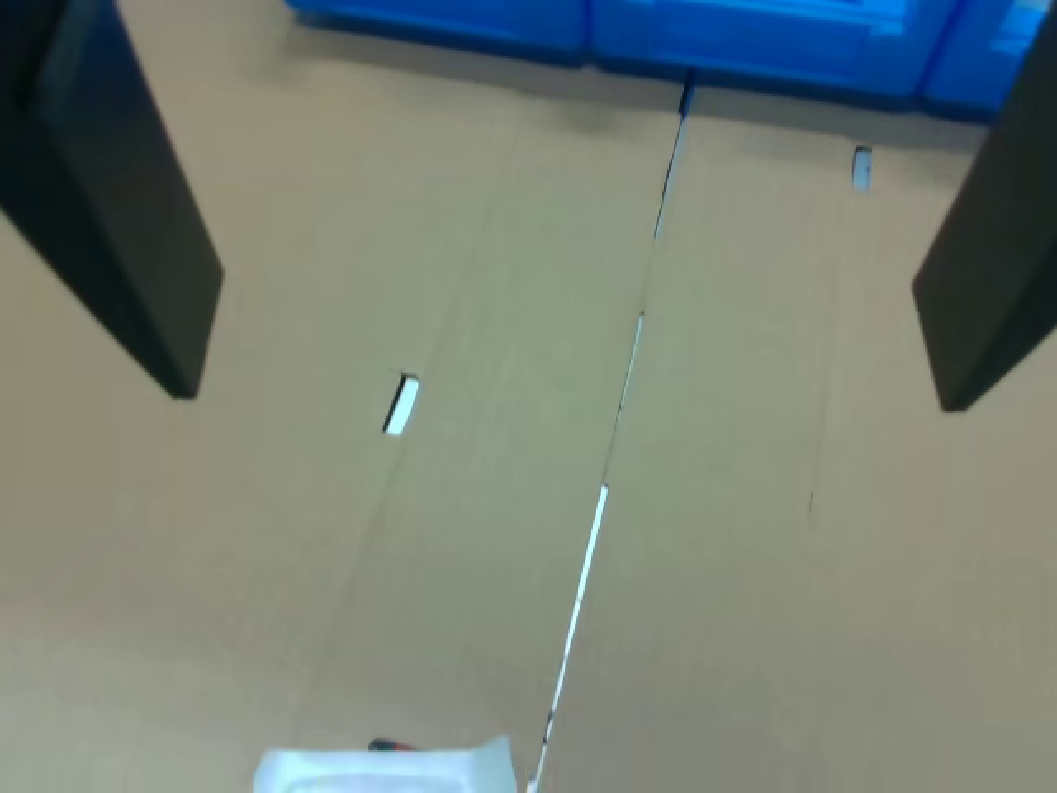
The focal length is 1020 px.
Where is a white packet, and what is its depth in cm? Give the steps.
Pixel: (483, 769)
Edge pixels: (260, 764), (511, 764)
Apparent size = 511 - 260 = 251 px
Real size ~ 7.5 cm
Depth = focal length * real size / apparent size = 1020 * 7.5 / 251 = 30.5 cm
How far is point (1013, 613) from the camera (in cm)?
33.9
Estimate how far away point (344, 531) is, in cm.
35.3
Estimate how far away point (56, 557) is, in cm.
34.6
